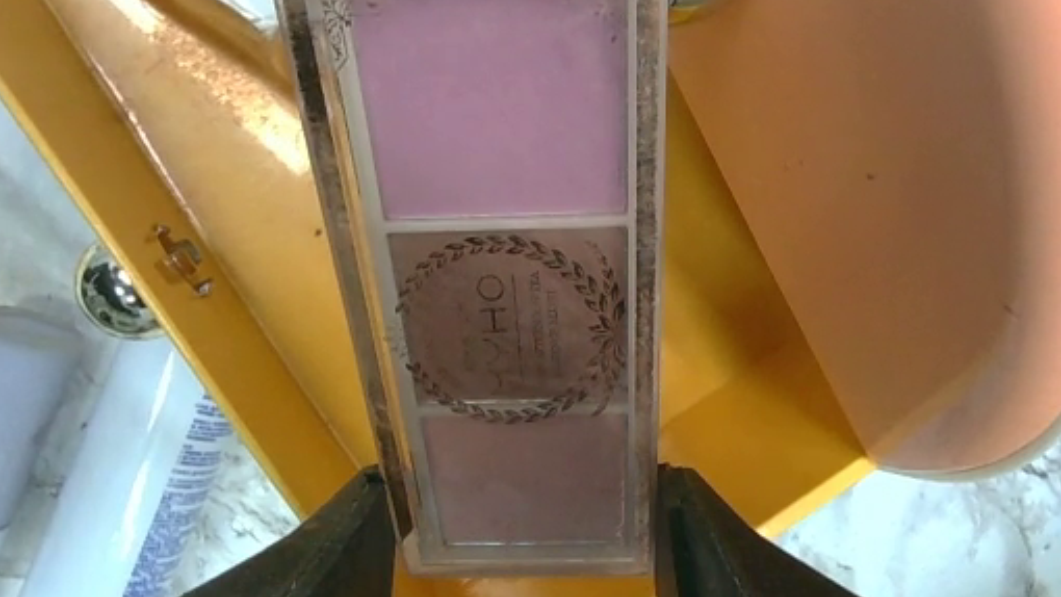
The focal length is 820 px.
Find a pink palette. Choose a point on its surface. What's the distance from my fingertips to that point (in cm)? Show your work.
Where the fingertips would meet: at (540, 483), depth ~ 14.9 cm
Pink palette: at (479, 78), depth ~ 10.0 cm
Ahead = object depth - fingertip depth = 10.0 - 14.9 = -4.9 cm
Right of the fingertips ~ -0.6 cm
Down from the fingertips ~ -5.6 cm
Distance = sqrt(ahead**2 + right**2 + down**2) = sqrt((-4.9)**2 + (-0.6)**2 + (-5.6)**2) = 7.5 cm
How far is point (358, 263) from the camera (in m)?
0.114
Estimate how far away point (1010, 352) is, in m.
0.112
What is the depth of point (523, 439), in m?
0.131
